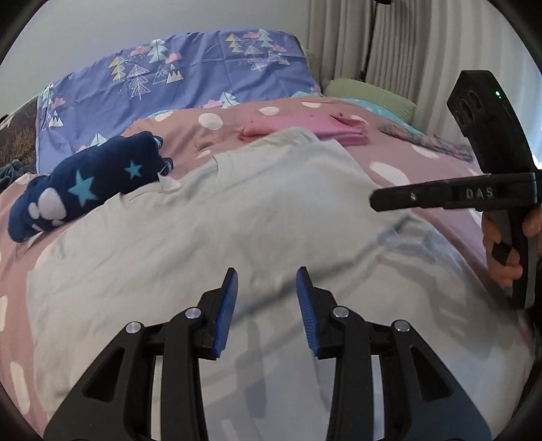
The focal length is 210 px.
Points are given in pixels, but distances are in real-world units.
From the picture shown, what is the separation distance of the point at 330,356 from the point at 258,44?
1260mm

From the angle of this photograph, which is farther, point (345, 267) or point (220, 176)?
point (220, 176)

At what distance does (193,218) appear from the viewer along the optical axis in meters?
0.203

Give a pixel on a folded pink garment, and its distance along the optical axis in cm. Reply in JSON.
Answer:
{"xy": [325, 128], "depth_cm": 33.3}

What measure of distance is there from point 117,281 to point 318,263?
18.0 cm

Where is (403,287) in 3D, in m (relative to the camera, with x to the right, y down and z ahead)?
(0.117, 0.058, 0.148)

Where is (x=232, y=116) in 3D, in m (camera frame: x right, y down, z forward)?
(-0.107, -0.304, 0.548)

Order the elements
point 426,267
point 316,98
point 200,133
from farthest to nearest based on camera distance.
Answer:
point 316,98 > point 200,133 > point 426,267

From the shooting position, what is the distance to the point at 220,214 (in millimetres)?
207

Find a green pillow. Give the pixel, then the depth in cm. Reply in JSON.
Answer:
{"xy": [369, 95], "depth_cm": 86.3}

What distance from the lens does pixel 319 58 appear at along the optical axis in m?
1.151

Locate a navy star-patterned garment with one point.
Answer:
[84,189]

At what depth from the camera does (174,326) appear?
6.6cm

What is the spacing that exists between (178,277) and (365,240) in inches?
6.77

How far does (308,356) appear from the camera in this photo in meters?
0.116

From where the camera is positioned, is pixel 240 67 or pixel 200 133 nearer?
pixel 200 133

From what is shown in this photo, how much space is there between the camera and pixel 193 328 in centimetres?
6.9

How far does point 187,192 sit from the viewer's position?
23.2 centimetres

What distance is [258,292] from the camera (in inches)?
5.91

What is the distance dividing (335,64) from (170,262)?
5.104ft

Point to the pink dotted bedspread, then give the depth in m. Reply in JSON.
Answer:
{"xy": [406, 163], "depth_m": 0.309}

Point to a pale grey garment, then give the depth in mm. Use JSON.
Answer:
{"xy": [236, 221], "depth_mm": 201}
